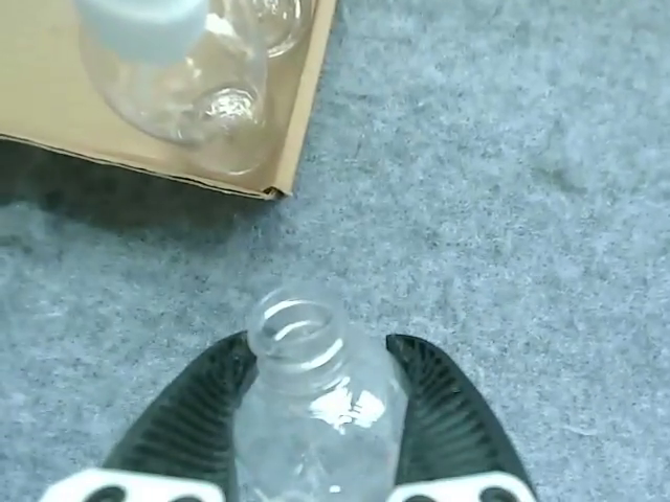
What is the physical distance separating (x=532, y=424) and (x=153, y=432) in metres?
0.18

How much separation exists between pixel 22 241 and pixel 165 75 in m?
0.09

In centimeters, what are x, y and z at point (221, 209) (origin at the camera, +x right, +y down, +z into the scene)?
(-5.1, -1.7, 19.3)

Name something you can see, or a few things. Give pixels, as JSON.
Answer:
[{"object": "clear open-necked plastic bottle", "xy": [315, 429]}]

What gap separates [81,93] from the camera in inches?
7.24

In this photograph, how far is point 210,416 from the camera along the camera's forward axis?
0.09 m

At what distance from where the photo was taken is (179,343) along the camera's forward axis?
194 millimetres

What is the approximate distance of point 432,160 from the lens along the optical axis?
0.20 meters

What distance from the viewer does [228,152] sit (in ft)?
0.62

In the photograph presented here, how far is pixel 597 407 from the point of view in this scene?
21.4 cm

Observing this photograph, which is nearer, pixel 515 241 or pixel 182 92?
pixel 182 92

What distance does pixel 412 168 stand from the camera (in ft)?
0.66

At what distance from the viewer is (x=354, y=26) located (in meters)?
0.20

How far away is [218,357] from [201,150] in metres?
0.10

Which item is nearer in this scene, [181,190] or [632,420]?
[181,190]

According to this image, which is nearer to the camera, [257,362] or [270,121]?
[257,362]

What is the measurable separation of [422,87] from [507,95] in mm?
37

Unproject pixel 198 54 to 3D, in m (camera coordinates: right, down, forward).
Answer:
(-0.057, -0.075, 0.181)
